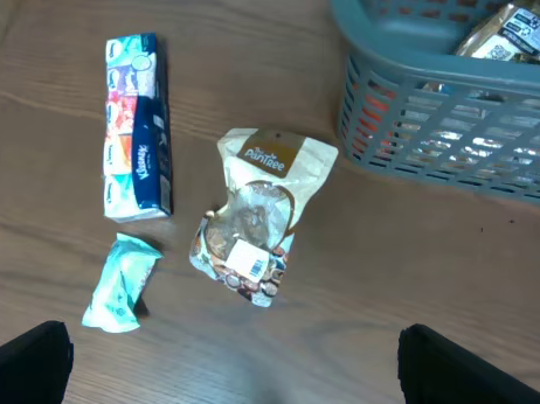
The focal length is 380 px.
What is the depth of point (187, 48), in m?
0.592
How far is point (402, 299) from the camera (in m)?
0.461
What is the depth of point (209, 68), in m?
0.578
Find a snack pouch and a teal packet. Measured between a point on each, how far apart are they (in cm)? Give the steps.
Snack pouch: pixel (278, 162), depth: about 47.1 cm
Teal packet: pixel (132, 256), depth: about 46.0 cm
Gap in the image plane: about 21.2 cm
Depth gap = 47.1 - 46.0 = 1.1 cm
Total distance = sqrt(gap in the image plane^2 + depth gap^2) = sqrt(21.2^2 + 1.1^2) = 21.2 cm
